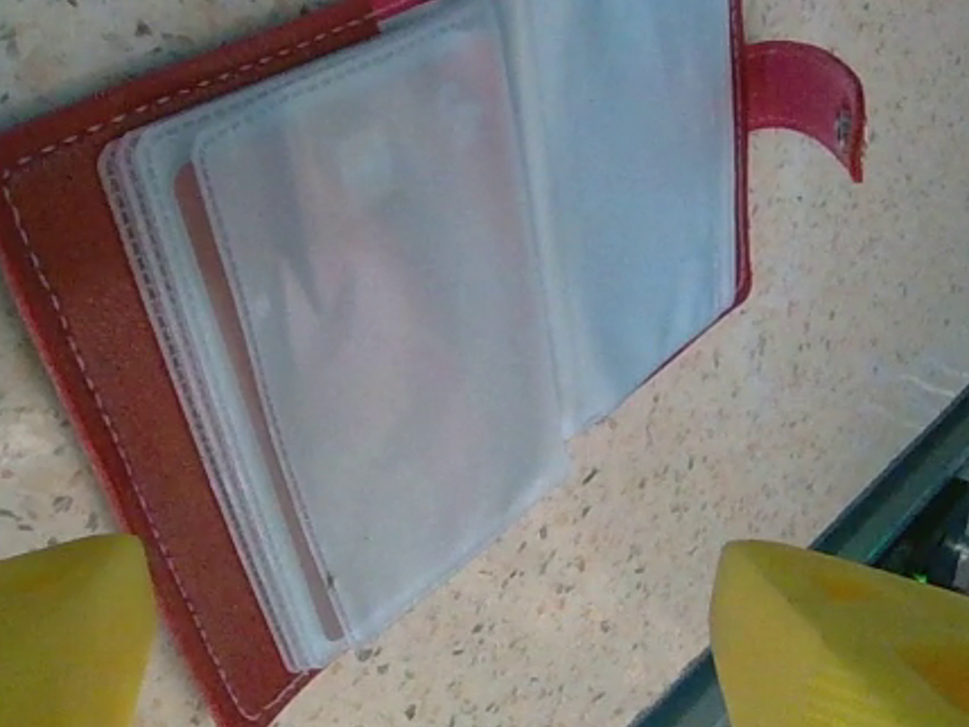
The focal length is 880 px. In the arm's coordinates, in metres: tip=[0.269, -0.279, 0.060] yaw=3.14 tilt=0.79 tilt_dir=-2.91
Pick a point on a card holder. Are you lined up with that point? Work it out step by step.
Card holder: pixel (344, 260)
Where the gripper would land, going straight down: (231, 450)
Gap right in the picture: about 0.019 m
Gap up in the picture: about 0.023 m
Picture right, in the arm's axes = (cos(yaw), sin(yaw)) = (cos(3.14), sin(3.14)) = (-1.000, 0.002)
Picture up, in the arm's axes = (-sin(yaw), cos(yaw)) = (-0.002, -1.000)
Move = gap right * picture right + gap up * picture up = 0.019 * (-1.000, 0.002) + 0.023 * (-0.002, -1.000) = (-0.019, -0.023) m
Target = tip + move = (0.269, -0.279) + (-0.019, -0.023) = (0.250, -0.302) m
Distance to move = sqrt((-0.019)^2 + (-0.023)^2) = 0.030 m
Lined up (within 0.02 m)? 0.030 >= 0.02, so no
